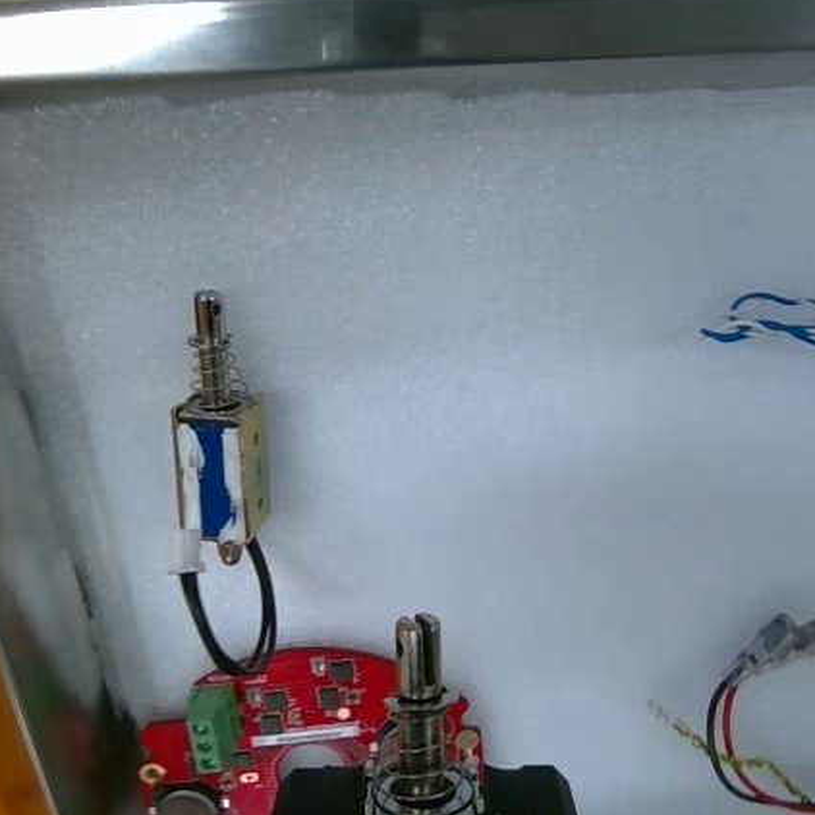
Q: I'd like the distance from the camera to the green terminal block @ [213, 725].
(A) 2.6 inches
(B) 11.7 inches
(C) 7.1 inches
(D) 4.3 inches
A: C
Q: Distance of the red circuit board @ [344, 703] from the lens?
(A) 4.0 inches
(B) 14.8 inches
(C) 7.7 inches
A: C
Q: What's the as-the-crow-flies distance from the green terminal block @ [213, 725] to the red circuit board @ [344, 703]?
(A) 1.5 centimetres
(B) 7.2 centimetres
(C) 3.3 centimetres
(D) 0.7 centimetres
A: C
